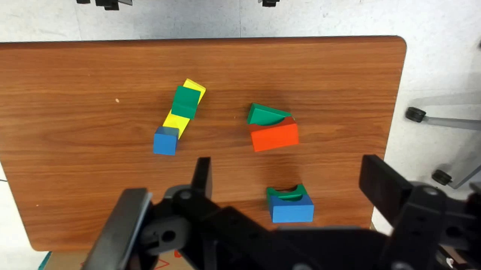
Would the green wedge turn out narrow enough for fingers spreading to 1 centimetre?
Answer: no
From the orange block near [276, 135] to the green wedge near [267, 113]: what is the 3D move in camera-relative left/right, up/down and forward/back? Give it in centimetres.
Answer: 1.1 centimetres left, then 3.1 centimetres up, then 0.9 centimetres forward
